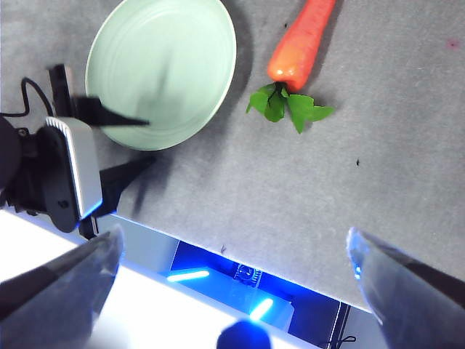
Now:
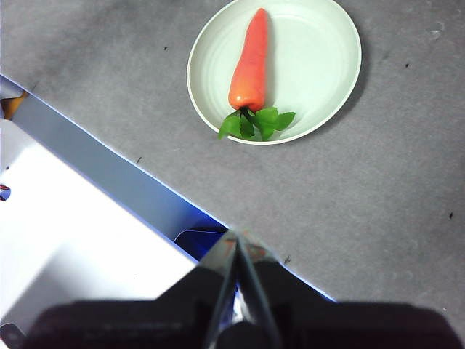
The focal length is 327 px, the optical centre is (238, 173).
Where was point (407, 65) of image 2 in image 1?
[285, 26]
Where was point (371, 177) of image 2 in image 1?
[278, 148]
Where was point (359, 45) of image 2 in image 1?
[230, 22]
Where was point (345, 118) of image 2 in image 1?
[242, 97]
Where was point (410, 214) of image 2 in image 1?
[319, 173]
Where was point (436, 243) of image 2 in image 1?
[349, 193]
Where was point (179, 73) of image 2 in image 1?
hidden
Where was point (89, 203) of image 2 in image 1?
[43, 245]
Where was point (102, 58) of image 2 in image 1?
[18, 106]
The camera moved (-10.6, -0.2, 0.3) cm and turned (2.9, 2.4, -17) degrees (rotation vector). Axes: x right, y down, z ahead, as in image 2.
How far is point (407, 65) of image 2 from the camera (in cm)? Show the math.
Same point in image 1: (285, 26)
Lens distortion: small
Without the rotation = (285, 26) rotated by (-2.9, -2.4, 17) degrees = (308, 64)
Disparity in x = 308 - 407 = -99 px
Pixels from centre = 308 - 238 = 70 px
Depth = (focal length * move right - pixels from centre * move ahead) / disparity = (327 * (-10.6) - 70 * 0.3) / (-99) = (-3466.2 - 21) / (-99) = -3487.2 / (-99) = 35.2 cm
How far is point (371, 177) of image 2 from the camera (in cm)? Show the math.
Same point in image 1: (278, 148)
Lens distortion: small
Without the rotation = (278, 148) rotated by (-2.9, -2.4, 17) degrees = (267, 175)
Disparity in x = 267 - 371 = -104 px
Pixels from centre = 267 - 238 = 29 px
Depth = (focal length * move right - pixels from centre * move ahead) / disparity = (327 * (-10.6) - 29 * 0.3) / (-104) = (-3466.2 - 8.7) / (-104) = -3474.9 / (-104) = 33.4 cm
